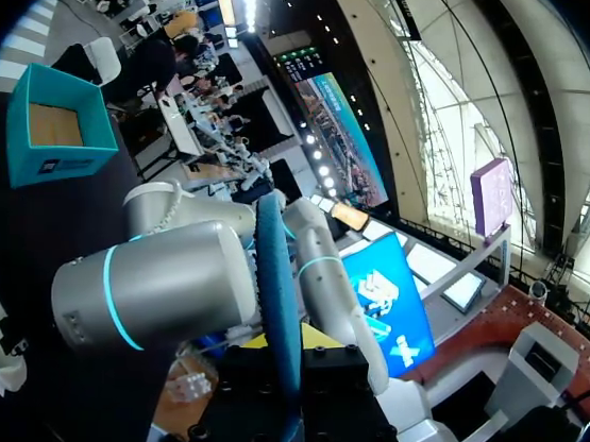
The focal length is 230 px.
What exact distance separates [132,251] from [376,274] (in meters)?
1.363

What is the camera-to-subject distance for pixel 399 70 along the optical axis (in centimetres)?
438.2

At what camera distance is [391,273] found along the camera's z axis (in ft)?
4.273

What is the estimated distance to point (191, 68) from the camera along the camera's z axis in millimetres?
4995

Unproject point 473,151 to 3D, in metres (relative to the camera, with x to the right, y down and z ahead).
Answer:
(4.386, -1.833, 4.073)

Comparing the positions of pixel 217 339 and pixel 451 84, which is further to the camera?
pixel 451 84

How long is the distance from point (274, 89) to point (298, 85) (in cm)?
81.6

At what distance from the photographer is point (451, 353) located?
152.1cm

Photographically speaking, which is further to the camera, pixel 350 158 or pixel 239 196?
pixel 350 158

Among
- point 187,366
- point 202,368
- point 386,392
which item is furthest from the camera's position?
point 202,368

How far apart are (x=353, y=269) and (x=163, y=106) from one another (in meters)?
2.051

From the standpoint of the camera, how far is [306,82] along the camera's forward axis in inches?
224.02

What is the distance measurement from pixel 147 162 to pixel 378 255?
2.610m

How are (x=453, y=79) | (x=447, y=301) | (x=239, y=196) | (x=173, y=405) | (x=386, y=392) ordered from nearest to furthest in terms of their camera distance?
(x=386, y=392), (x=173, y=405), (x=447, y=301), (x=239, y=196), (x=453, y=79)

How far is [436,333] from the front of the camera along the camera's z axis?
1925 millimetres

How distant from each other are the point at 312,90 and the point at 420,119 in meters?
3.111

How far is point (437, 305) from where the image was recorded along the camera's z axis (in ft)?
7.536

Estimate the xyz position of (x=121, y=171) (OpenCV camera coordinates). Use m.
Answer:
(-0.702, -0.217, 0.701)

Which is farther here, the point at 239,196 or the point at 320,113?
the point at 320,113

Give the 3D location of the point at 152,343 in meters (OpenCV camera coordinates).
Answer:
(-0.120, 0.099, 0.139)

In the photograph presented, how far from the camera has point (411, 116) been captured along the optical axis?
4969mm

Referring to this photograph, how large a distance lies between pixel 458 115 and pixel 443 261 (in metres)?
4.025

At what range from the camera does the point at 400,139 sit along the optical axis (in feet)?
16.796
